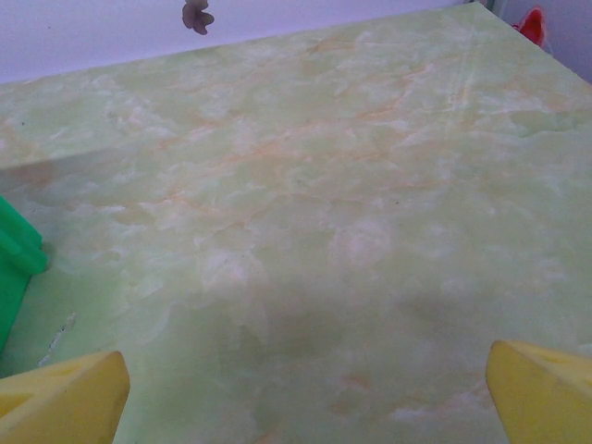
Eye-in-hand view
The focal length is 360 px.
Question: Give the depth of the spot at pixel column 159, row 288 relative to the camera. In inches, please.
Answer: 7.4 inches

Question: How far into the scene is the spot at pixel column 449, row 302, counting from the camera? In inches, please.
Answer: 6.6 inches

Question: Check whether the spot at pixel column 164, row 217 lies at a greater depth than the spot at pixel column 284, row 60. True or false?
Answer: False

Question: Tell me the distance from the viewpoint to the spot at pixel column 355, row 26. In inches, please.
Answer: 14.5 inches

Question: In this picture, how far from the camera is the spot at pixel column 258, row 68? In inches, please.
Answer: 12.9 inches

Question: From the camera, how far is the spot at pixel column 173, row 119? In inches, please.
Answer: 11.3 inches

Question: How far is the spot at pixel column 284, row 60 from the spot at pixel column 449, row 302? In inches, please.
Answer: 10.4 inches

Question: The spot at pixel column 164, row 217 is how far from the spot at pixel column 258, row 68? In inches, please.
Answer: 7.2 inches

